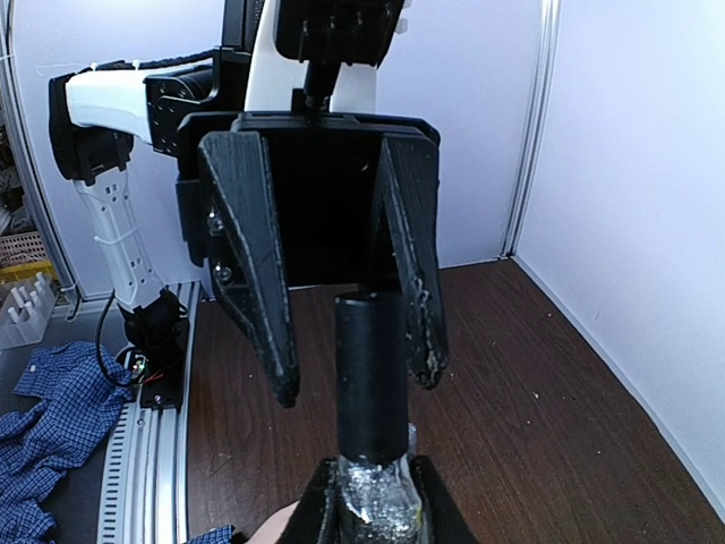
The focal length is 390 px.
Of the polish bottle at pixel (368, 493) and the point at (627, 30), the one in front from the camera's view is the polish bottle at pixel (368, 493).
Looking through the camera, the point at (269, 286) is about 8.5 cm away.
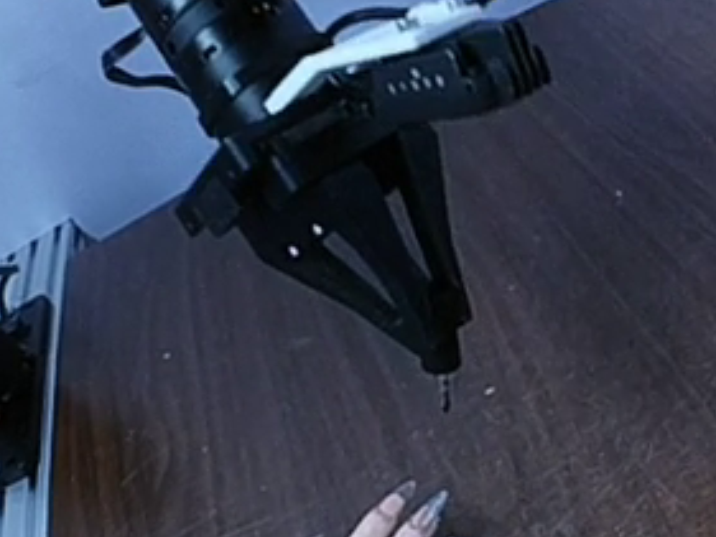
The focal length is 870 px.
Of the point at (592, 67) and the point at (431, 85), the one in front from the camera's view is the point at (431, 85).
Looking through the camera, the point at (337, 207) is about 30.4 cm away.
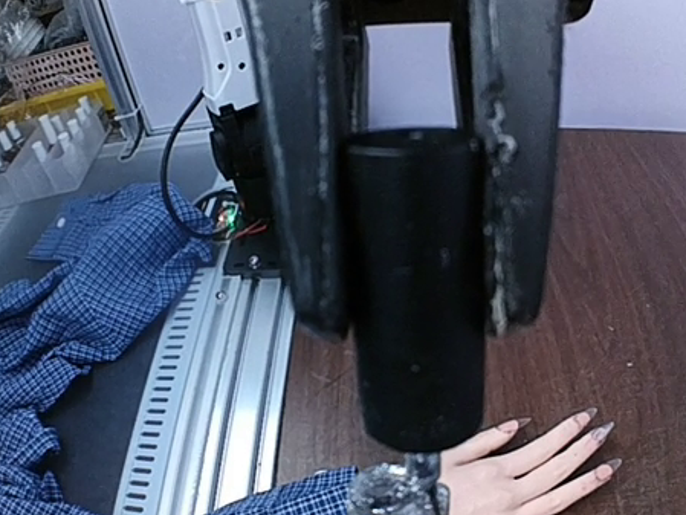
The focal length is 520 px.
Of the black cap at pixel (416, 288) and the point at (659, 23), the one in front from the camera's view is the black cap at pixel (416, 288).
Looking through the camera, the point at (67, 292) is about 43.5 cm away.
